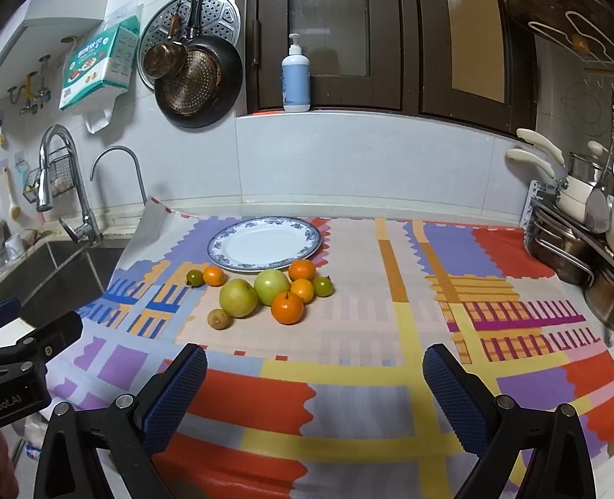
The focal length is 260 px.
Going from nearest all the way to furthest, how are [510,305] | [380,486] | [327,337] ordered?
1. [380,486]
2. [327,337]
3. [510,305]

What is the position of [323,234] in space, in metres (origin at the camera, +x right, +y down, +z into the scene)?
(0.034, -0.032, 0.544)

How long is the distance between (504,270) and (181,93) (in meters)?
0.763

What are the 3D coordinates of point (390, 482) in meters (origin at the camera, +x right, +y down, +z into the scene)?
(0.067, 0.188, 0.142)

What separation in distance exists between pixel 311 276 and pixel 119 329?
29.9cm

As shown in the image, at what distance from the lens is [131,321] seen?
317 mm

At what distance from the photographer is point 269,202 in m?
0.604

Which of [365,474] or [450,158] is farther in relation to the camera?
[450,158]

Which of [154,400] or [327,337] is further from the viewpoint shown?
[327,337]

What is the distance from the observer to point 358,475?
5.99 inches

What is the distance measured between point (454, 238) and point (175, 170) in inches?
27.00

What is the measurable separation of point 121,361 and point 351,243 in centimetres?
44.1

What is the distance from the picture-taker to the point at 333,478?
15.2 cm

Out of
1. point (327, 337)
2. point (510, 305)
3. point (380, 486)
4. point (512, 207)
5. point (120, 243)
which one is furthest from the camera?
point (120, 243)

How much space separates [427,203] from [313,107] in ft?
1.128

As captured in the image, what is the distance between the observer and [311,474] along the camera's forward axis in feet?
0.512

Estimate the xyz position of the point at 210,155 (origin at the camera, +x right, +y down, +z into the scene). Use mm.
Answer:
(-226, -223, 564)

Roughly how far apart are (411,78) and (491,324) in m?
0.534

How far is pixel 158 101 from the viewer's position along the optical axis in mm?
469

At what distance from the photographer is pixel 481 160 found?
18.95 inches

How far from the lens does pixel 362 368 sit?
25.7 cm

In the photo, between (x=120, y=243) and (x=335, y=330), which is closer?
(x=335, y=330)

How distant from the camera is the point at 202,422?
19.7 cm
